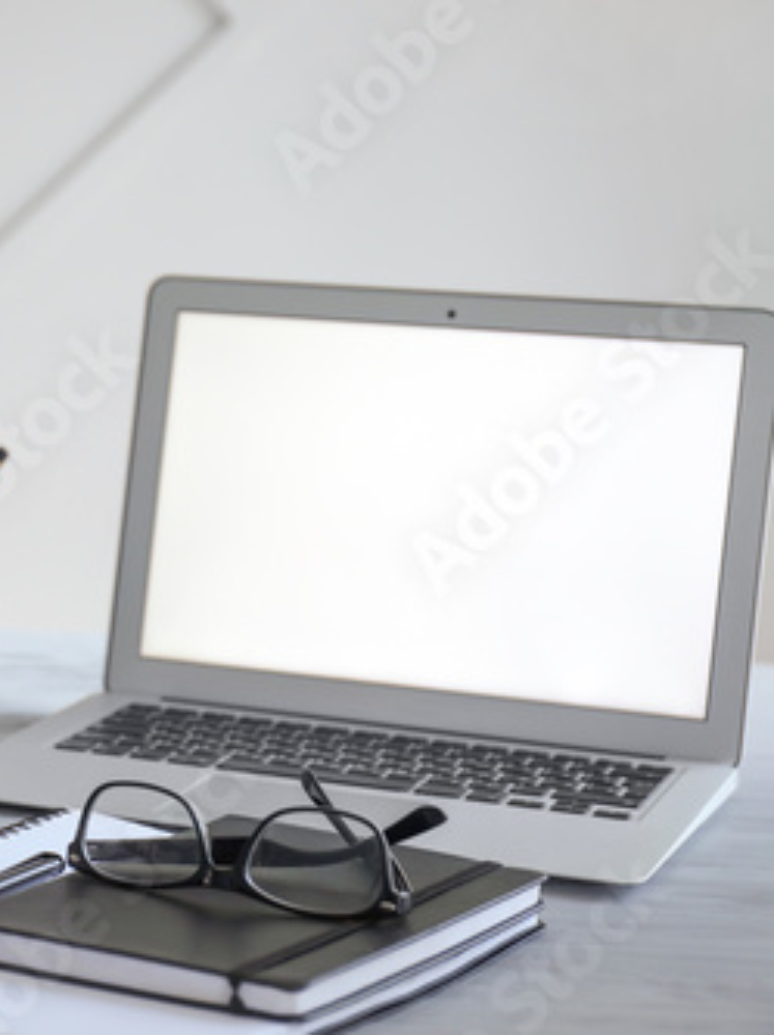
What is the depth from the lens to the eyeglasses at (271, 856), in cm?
158.5
